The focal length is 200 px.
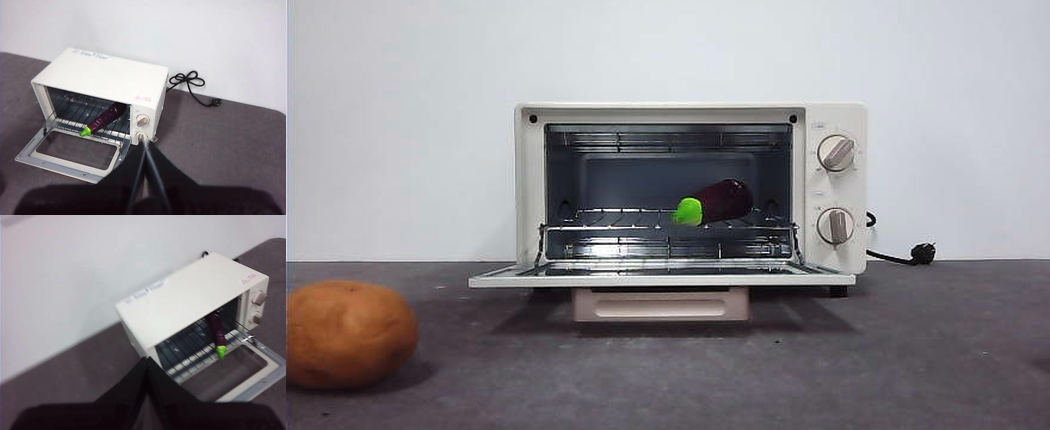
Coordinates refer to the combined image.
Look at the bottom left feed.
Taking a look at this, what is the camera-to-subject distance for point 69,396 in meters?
0.64

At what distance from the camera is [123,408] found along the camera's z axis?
0.07 m

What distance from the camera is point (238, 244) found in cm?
91.6

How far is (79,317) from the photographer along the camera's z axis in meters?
0.76

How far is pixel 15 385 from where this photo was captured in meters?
0.73

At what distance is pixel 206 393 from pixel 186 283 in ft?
1.00

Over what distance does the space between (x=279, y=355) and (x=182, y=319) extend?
0.32 m

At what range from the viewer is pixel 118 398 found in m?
0.08

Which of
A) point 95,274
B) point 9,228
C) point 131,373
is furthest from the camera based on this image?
point 95,274

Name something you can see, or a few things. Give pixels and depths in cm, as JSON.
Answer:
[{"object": "dark purple eggplant", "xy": [216, 328], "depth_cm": 55.0}, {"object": "cream-white oven", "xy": [187, 297], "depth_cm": 52.8}]

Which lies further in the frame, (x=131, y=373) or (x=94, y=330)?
(x=94, y=330)

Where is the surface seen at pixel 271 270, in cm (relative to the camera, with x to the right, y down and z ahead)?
(51.0, -21.6, 83.3)

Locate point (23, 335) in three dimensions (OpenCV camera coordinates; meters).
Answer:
(-0.419, 0.042, 0.694)

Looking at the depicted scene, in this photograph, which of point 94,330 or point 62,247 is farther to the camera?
point 94,330

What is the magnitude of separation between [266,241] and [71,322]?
0.97 m

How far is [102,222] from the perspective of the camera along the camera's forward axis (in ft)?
2.00

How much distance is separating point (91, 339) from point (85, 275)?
0.848 feet

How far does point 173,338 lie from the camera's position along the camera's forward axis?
0.66m
